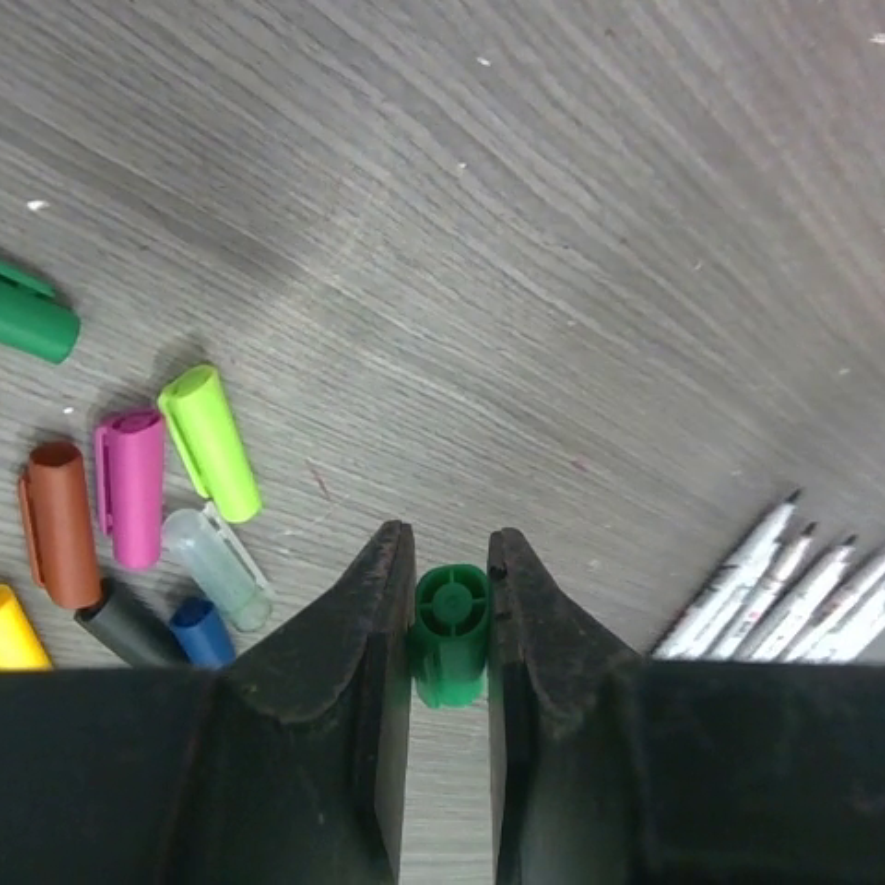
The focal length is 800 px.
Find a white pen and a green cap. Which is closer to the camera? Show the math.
White pen: at (742, 566), depth ≈ 32.1 cm
Green cap: at (448, 635), depth ≈ 12.4 cm
Comparison: 12.4 < 32.1
Answer: green cap
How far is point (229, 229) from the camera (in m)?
0.166
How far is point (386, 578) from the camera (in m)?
0.112
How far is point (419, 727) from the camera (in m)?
0.301
